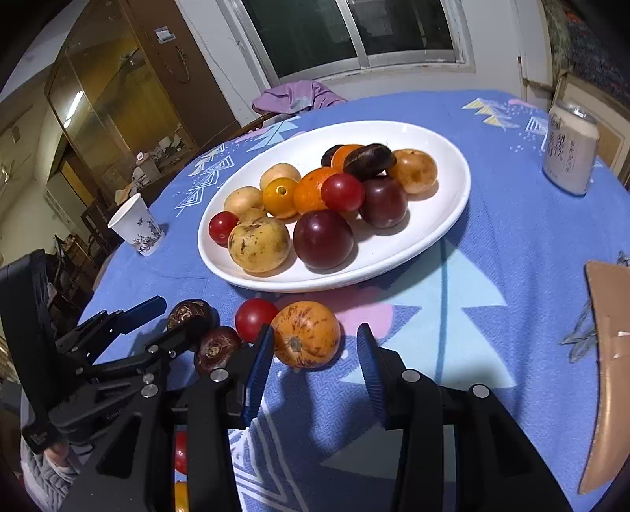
Could you estimate how far the plate seen at (381, 249) is from the camera?
=> Approximately 16.5 cm.
How wide is the dark purple fruit seen at (322, 235), for grasping purposes?
=> Approximately 3.9 cm.
Depth reading at the smooth red fruit seen at (254, 312)?
=> It's about 14.6 cm away.
